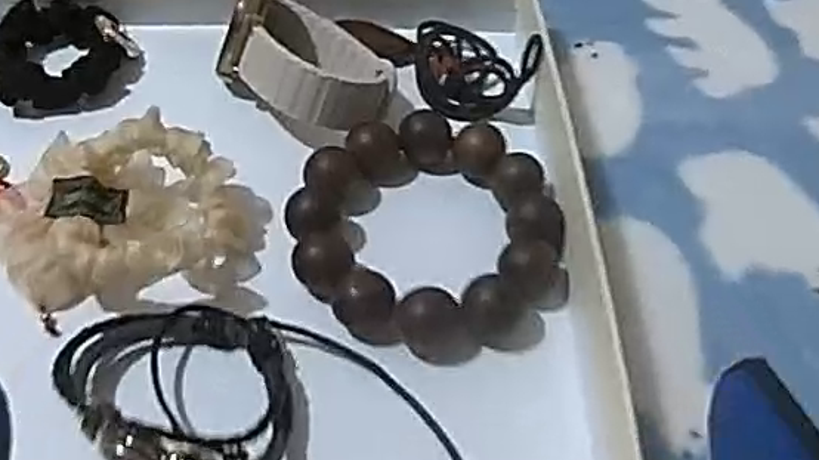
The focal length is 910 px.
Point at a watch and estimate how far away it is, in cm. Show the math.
Location: (290, 61)
Edges: (230, 19), (377, 117)
Span in the image = sqrt((377 - 230)^2 + (117 - 19)^2) = 177 px
True span: about 6.5 cm
Depth = focal length * true span / span in the image = 910 * 6.5 / 177 = 33.4 cm
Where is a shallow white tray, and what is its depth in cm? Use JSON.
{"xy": [544, 420], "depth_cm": 24.1}
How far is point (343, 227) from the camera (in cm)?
29.9
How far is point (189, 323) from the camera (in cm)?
26.0
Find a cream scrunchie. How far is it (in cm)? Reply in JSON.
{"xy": [191, 221], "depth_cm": 27.6}
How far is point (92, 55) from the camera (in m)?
0.347
